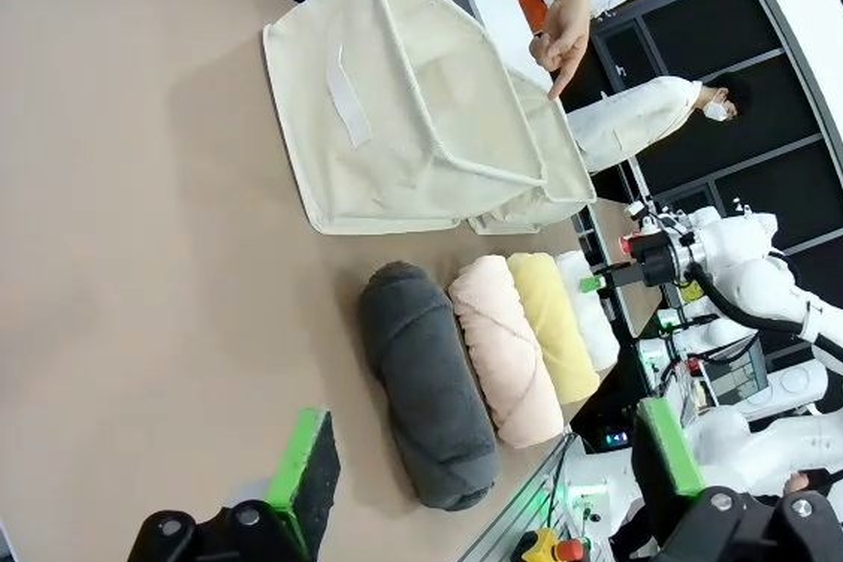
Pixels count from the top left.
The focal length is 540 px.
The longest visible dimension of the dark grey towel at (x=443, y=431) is 8.4 in.
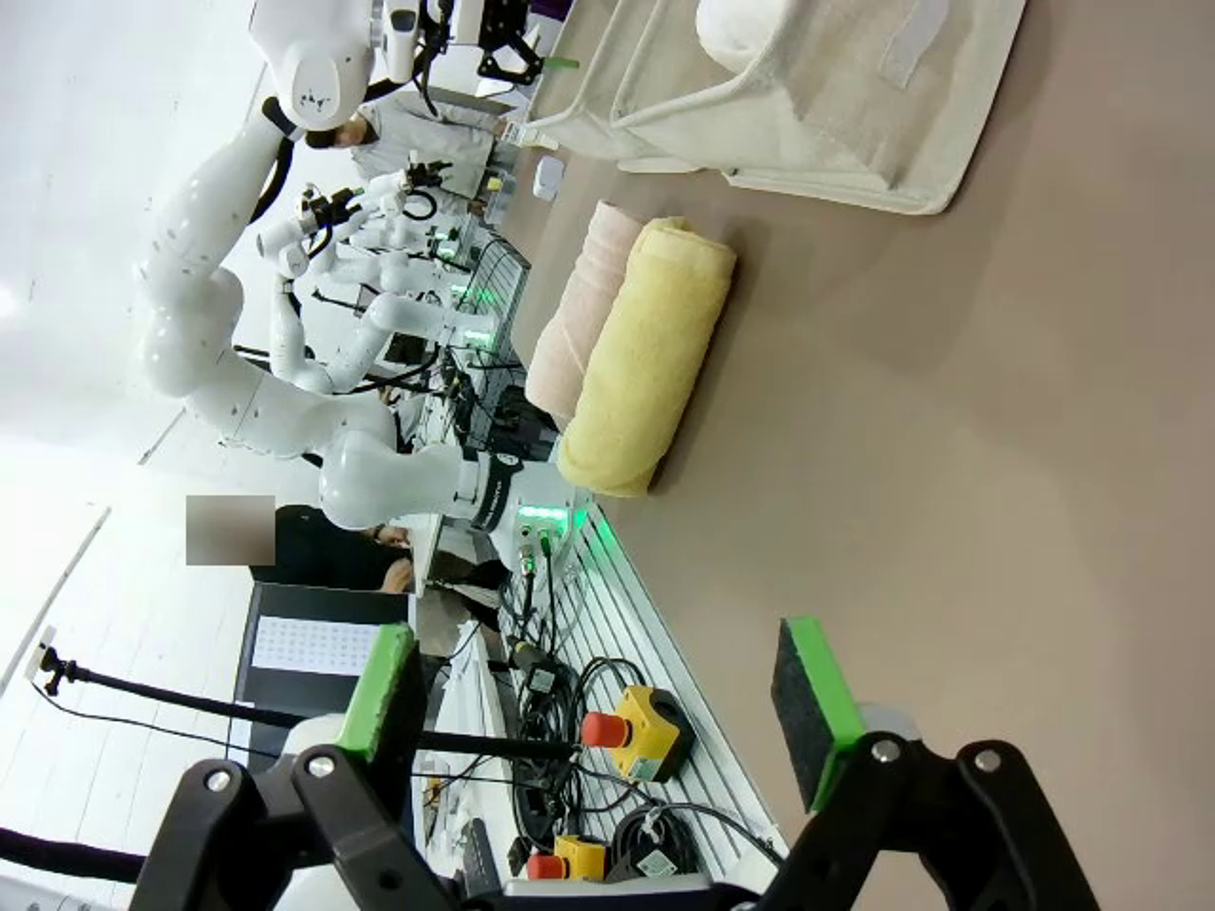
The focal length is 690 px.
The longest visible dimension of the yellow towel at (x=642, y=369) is 8.2 in.
